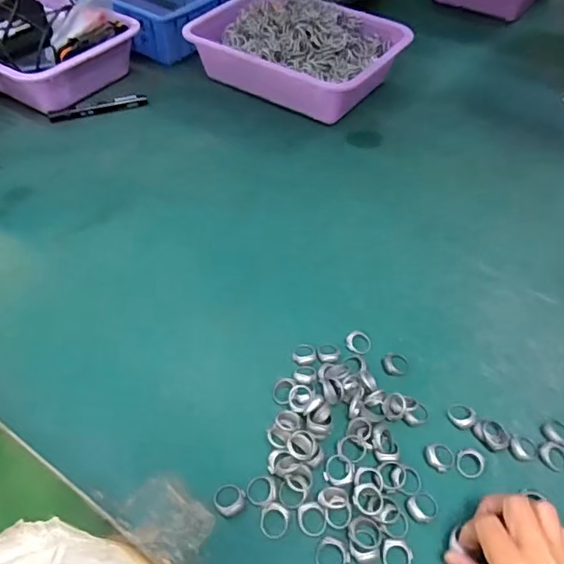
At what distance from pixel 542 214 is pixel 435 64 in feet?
1.238

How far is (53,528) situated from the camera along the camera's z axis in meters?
0.417

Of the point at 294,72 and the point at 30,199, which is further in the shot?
the point at 294,72

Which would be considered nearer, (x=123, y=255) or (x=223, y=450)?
(x=223, y=450)

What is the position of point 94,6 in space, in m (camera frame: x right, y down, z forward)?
(-0.284, -0.418, 0.768)

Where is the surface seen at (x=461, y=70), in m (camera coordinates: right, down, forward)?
(0.296, -0.350, 0.850)

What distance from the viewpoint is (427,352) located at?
1.613 ft

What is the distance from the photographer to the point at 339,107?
2.387 feet

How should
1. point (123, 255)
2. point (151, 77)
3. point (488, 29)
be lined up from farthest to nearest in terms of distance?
point (488, 29)
point (151, 77)
point (123, 255)

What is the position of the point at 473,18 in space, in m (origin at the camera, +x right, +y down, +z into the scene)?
(0.390, -0.536, 1.044)

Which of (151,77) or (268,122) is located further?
(151,77)

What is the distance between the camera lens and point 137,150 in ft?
2.317

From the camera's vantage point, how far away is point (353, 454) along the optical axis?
42.3cm

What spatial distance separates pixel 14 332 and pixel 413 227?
17.86 inches

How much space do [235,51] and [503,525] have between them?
0.689m

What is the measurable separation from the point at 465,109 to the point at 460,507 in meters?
0.583

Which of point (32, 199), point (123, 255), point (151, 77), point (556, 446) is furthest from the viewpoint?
point (151, 77)

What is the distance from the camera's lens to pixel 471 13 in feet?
3.457

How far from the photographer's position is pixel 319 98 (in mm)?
724

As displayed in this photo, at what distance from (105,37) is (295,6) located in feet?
0.964

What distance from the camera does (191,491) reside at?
1.339 ft

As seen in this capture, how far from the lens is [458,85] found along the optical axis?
32.03 inches

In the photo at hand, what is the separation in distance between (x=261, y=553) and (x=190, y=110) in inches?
24.66
